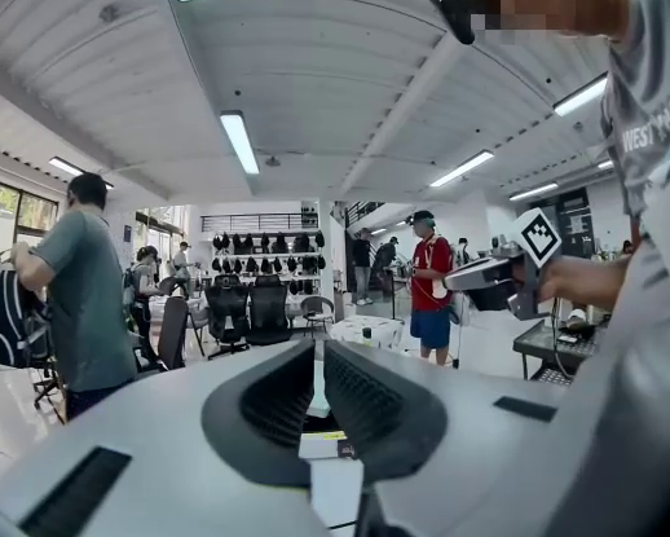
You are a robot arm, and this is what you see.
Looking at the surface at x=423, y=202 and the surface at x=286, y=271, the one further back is the surface at x=423, y=202.
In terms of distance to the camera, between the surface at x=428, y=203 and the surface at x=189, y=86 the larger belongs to the surface at x=428, y=203.
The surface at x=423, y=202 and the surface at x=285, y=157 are 12 feet apart.
